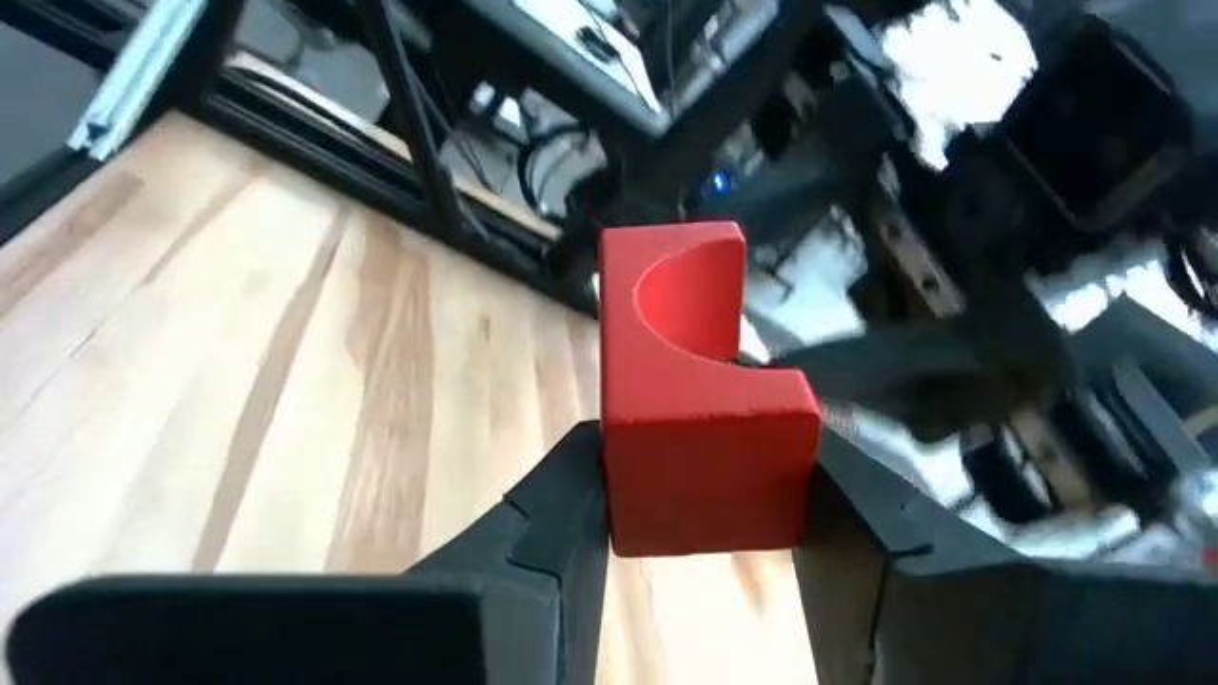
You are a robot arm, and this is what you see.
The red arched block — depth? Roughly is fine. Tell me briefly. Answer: Roughly 0.08 m from the viewpoint.
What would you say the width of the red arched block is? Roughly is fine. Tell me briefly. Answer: 0.03 m wide.
